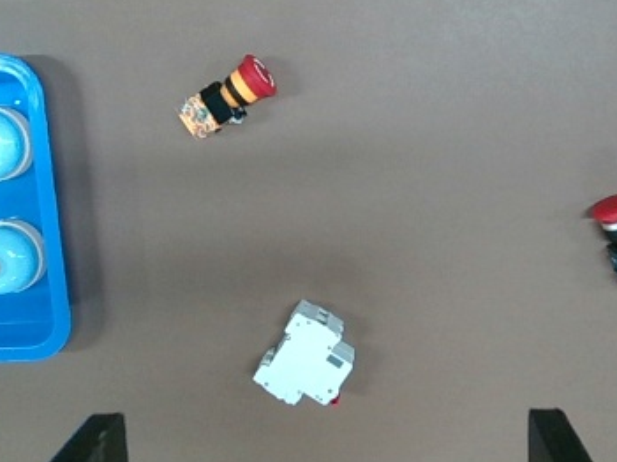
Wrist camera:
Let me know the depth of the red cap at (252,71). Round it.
54 centimeters
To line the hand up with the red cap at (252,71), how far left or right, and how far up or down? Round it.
Left: 8 centimeters, up: 10 centimeters
